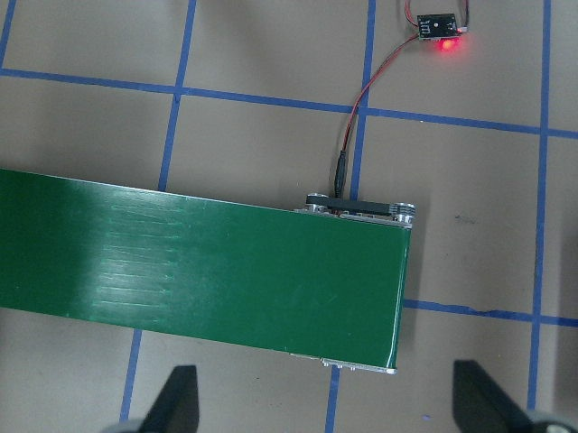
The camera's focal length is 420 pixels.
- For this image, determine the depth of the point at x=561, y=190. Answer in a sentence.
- The point at x=561, y=190 lies at roughly 52.3 centimetres from the camera.
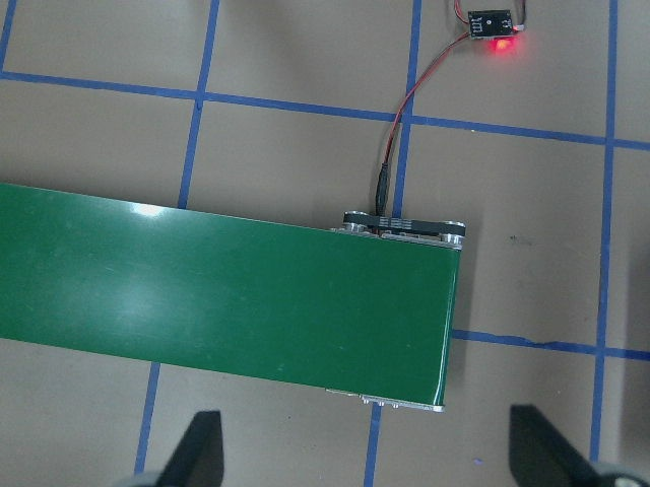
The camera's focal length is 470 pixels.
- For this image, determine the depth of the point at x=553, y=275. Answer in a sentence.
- The point at x=553, y=275 lies at roughly 51.9 centimetres from the camera.
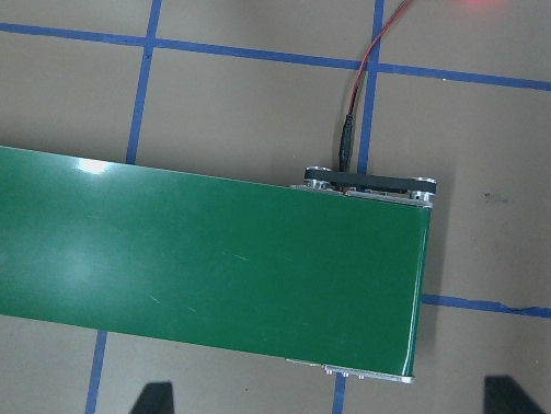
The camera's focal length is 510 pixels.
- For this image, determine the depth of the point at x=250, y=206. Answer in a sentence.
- The point at x=250, y=206 lies at roughly 45.2 centimetres from the camera.
